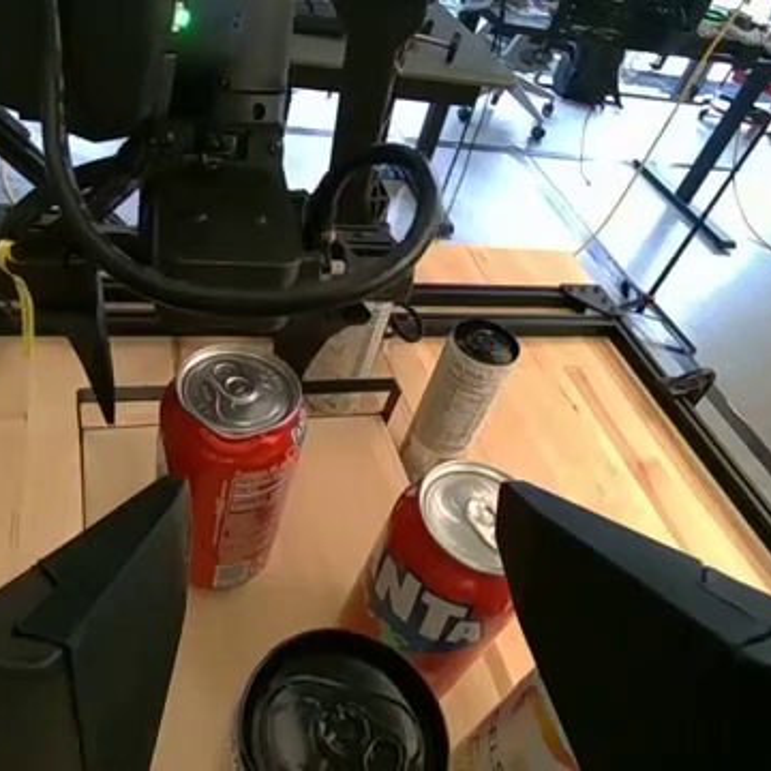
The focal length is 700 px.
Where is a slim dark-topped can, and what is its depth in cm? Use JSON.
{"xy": [339, 709], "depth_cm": 17.7}
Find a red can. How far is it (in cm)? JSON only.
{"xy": [429, 602], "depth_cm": 27.3}
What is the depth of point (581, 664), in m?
0.08
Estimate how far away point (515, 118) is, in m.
3.70
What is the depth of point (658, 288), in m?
2.67
